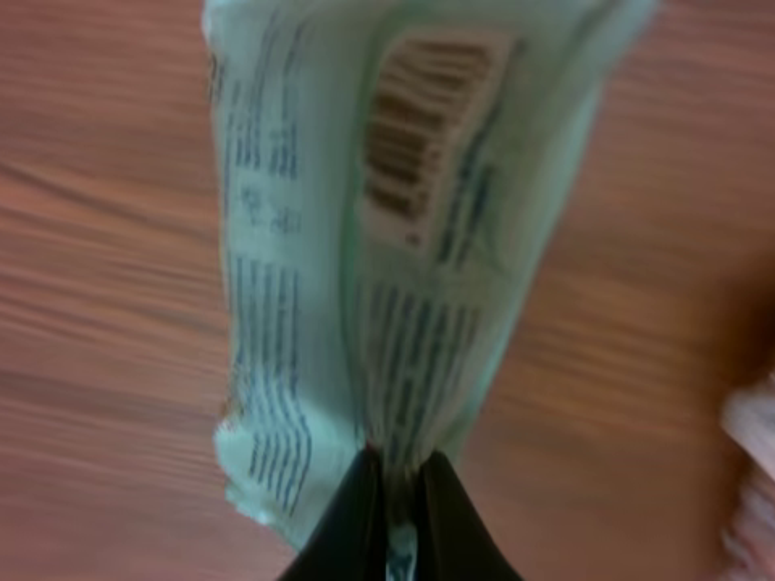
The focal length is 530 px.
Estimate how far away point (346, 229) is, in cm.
14.9
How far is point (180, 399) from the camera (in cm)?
17.8
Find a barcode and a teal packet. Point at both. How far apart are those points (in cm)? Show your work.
Barcode: at (439, 78), depth ≈ 14.1 cm
Teal packet: at (402, 110), depth ≈ 14.3 cm
Offset across the image ≈ 1.3 cm
Depth offset = 14.3 - 14.1 = 0.2 cm
Straight-line distance = √(offset across the image² + depth offset²) = √(1.3² + 0.2²) = 1.3 cm
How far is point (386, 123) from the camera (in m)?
0.143
